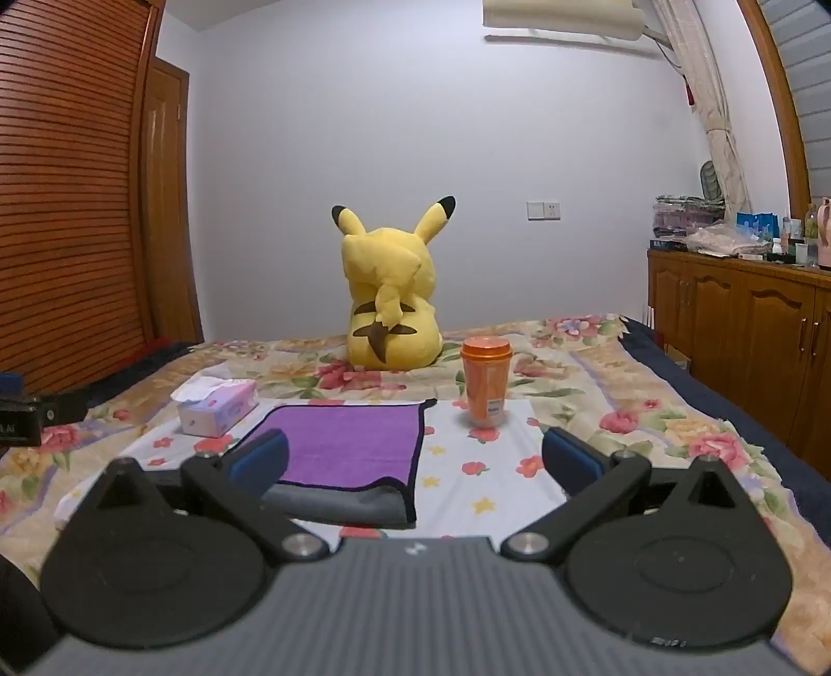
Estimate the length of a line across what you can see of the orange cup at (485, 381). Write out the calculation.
True size ≈ 6.5 cm
Endpoints: (465, 381), (507, 381)
Apparent size = 507 − 465 = 42 px
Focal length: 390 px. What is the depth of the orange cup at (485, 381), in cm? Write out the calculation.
Depth = focal length × true size ÷ apparent size = 390 × 6.5 ÷ 42 = 60.4 cm
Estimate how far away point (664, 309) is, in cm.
163.8
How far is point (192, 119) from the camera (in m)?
1.749
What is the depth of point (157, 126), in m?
1.497
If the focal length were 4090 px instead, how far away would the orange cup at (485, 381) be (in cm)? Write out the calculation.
Depth = focal length × true size ÷ apparent size = 4090 × 6.5 ÷ 42 = 633.0 cm
